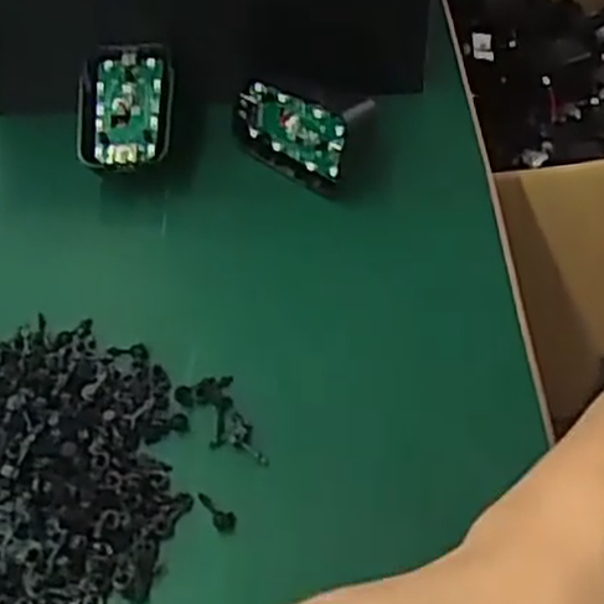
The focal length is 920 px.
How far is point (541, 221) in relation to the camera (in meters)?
0.56

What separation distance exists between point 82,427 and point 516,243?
0.33m

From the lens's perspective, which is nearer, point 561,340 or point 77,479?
point 77,479

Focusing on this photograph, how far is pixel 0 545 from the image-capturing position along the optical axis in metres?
0.32

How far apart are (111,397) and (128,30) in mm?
186

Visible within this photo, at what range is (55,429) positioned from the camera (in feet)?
1.12

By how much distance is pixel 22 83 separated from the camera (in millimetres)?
457

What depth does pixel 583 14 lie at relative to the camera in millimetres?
858

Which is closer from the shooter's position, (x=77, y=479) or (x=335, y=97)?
(x=77, y=479)

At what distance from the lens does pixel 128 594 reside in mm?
314

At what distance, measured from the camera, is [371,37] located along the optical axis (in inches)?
17.70

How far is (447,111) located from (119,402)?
0.769 ft

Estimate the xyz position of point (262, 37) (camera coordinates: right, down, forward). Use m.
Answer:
(-0.020, -0.131, 0.448)

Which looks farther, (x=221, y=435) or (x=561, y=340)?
(x=561, y=340)

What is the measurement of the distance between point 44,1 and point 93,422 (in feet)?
0.67

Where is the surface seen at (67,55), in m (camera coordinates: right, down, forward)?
(-0.116, -0.122, 0.445)

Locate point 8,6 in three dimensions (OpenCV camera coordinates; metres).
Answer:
(-0.138, -0.139, 0.421)

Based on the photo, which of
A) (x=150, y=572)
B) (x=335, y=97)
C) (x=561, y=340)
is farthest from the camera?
(x=561, y=340)

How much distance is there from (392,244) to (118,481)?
185 mm

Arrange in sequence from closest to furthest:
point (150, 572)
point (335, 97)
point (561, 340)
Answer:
point (150, 572) → point (335, 97) → point (561, 340)

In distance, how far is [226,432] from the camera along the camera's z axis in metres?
0.35

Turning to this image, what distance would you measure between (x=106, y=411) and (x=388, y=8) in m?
0.23

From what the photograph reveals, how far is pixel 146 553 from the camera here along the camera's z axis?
321 millimetres
